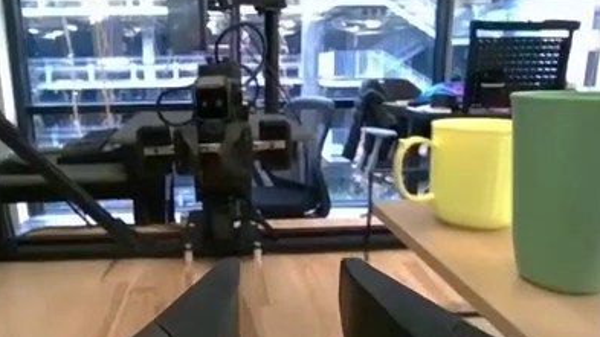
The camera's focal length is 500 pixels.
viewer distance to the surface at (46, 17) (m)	3.32
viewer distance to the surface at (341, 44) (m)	3.58
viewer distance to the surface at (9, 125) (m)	0.69
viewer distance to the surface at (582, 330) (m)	0.28
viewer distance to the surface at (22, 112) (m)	3.42
